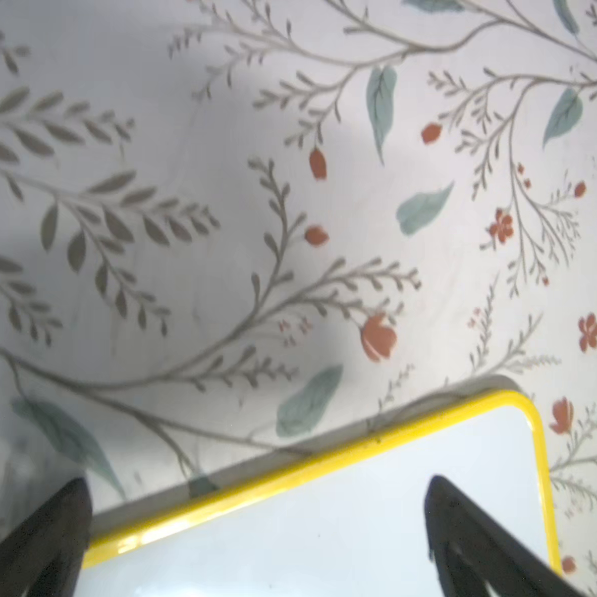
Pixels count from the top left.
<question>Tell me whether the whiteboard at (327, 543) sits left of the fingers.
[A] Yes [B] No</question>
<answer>[B] No</answer>
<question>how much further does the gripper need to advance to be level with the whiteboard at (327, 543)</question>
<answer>0.9 cm</answer>
